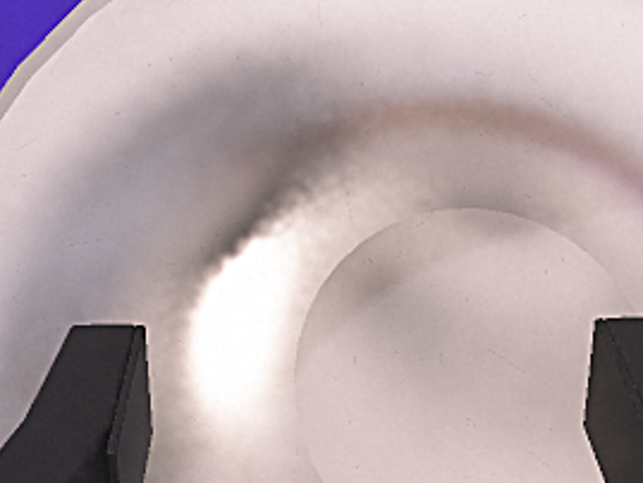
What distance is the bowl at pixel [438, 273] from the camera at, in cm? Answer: 22.1 cm.
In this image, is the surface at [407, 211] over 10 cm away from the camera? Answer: Yep.
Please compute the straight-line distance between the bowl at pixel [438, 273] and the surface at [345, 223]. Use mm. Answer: 21 mm.
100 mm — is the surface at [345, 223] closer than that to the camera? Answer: Nope.
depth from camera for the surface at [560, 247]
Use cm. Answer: 21.3 cm.
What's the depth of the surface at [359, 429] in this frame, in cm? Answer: 22.8 cm.
